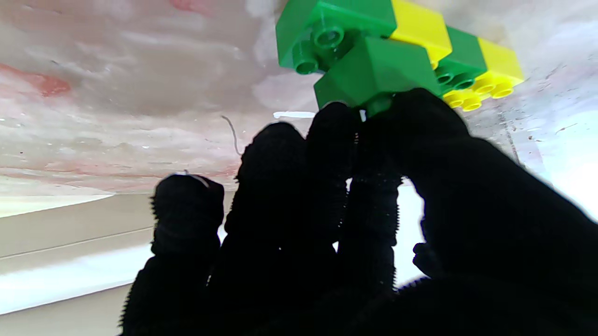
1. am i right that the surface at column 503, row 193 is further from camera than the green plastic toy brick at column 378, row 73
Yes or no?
No
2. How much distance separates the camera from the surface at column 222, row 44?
Around 11.3 centimetres
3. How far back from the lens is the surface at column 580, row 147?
Around 37.2 centimetres
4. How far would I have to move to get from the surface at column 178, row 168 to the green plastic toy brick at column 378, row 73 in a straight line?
Around 27.6 centimetres
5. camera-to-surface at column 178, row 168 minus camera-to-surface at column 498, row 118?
Around 7.5 centimetres
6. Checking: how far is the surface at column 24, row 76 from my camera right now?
Around 12.1 centimetres
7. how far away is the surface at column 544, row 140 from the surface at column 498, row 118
Around 15.4 centimetres
